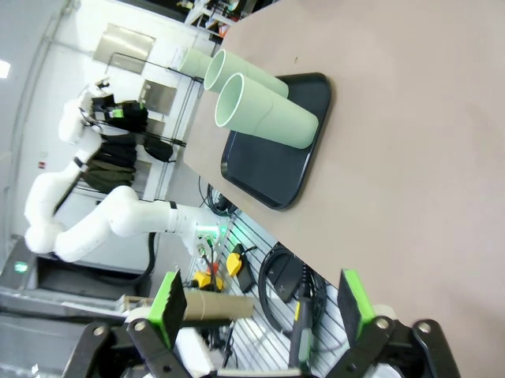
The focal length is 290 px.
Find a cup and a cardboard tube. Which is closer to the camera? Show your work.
Cup: pixel (249, 109), depth ~ 39.0 cm
Cardboard tube: pixel (206, 305), depth ~ 69.0 cm
Depths: 39.0 < 69.0
Closer: cup
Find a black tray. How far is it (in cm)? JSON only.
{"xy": [267, 168], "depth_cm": 58.0}
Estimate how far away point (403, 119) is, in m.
0.328
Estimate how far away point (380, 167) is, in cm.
35.1
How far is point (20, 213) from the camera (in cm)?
347.6
